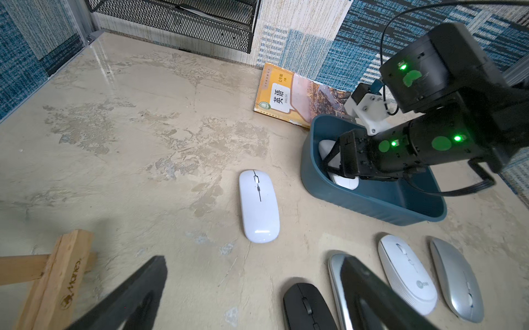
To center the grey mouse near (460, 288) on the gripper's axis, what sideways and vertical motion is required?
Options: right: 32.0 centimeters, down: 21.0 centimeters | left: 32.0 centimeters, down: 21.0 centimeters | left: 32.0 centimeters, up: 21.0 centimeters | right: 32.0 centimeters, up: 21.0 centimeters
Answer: right: 32.0 centimeters, down: 21.0 centimeters
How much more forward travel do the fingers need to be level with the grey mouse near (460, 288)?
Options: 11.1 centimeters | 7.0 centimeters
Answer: 11.1 centimeters
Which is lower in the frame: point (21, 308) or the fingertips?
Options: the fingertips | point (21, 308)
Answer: point (21, 308)
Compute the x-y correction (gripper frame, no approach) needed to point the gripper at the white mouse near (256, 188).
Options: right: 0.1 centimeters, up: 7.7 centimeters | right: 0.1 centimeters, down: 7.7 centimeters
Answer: right: 0.1 centimeters, down: 7.7 centimeters
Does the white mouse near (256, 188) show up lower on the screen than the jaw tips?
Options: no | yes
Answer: no
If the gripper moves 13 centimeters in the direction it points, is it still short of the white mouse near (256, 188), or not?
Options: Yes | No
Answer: Yes
